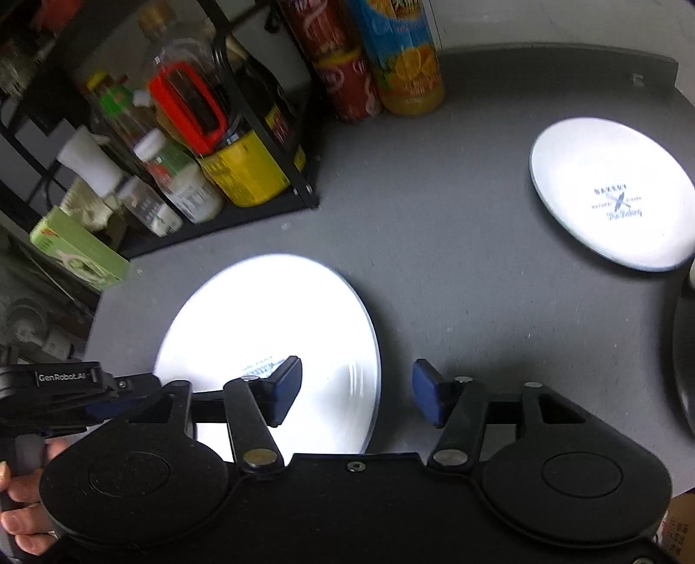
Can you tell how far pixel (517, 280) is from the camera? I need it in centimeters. About 21.9cm from the camera.
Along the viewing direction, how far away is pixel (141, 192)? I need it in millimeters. Maybe 326mm.
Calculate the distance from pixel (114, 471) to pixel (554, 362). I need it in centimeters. 23.0cm or so.
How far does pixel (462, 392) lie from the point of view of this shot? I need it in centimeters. Maybe 8.7cm.
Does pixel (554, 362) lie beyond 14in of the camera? No
